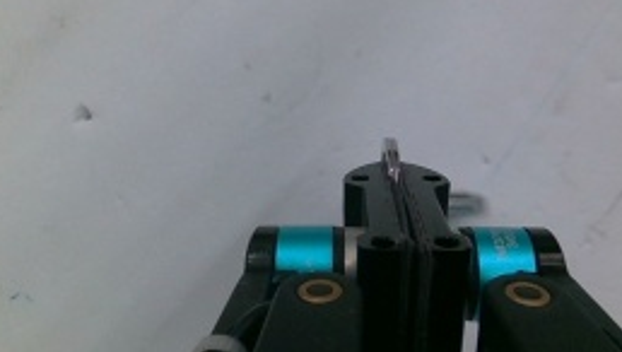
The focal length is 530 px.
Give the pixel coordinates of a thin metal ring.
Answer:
[389,153]

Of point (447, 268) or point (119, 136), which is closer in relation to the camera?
point (447, 268)

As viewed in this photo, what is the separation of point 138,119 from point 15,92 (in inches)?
1.64

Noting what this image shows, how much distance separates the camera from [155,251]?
162mm

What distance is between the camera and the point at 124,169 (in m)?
0.167

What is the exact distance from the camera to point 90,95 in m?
0.172

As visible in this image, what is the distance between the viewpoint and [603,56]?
16.2cm

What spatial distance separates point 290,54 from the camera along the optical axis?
0.556ft

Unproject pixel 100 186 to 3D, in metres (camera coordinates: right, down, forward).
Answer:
(-0.065, 0.003, 0.167)

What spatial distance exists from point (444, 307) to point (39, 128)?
0.147 metres

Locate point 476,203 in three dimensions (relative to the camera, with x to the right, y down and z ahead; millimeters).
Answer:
(51, 9, 157)

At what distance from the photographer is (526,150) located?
0.159 metres

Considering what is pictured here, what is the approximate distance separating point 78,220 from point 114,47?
0.057 metres

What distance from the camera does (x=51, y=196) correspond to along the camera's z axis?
6.60 inches

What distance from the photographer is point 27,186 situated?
6.64 inches

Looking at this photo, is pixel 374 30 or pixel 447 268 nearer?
pixel 447 268

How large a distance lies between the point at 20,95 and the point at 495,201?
15.5cm
